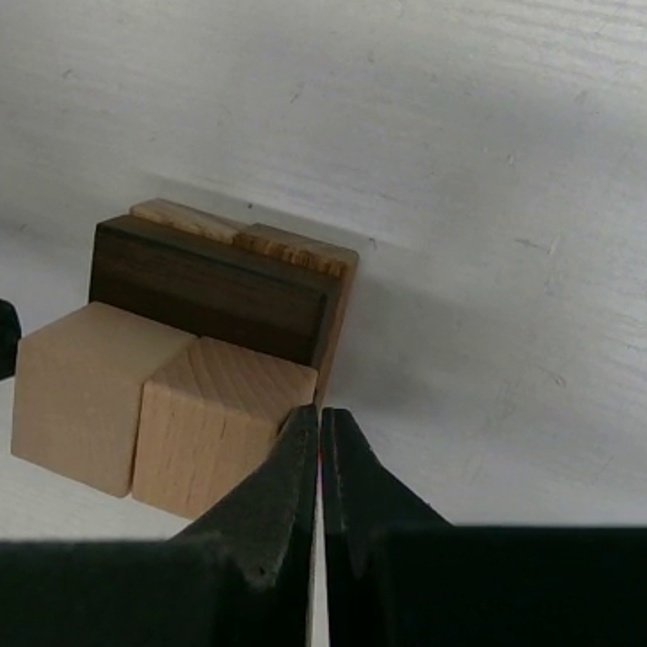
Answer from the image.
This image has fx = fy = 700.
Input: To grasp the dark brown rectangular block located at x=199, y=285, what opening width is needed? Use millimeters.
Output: 22 millimeters
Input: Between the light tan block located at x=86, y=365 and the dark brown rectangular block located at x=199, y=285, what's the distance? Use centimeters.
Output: 3.2 centimeters
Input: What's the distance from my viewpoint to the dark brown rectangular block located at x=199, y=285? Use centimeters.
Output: 16.3 centimeters
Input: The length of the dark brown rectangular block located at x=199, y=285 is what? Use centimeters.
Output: 6.0 centimeters
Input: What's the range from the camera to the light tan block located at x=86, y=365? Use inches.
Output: 5.8 inches
